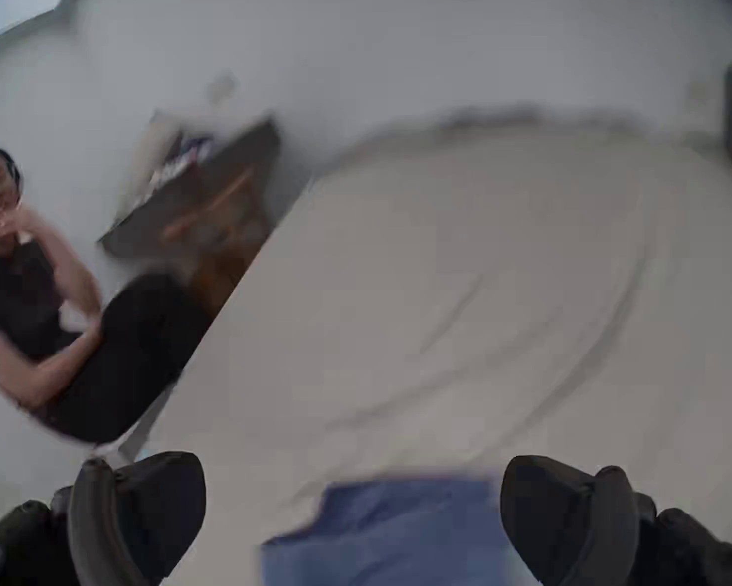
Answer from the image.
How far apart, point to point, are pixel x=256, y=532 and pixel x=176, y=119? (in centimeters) 178.2 cm.
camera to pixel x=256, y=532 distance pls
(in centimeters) 24.1 cm.
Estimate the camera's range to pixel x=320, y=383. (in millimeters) 392 mm.
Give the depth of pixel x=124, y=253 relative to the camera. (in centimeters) 104.9 cm.
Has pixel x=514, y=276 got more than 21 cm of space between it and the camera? Yes.
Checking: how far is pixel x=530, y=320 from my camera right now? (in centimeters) 35.3 cm.
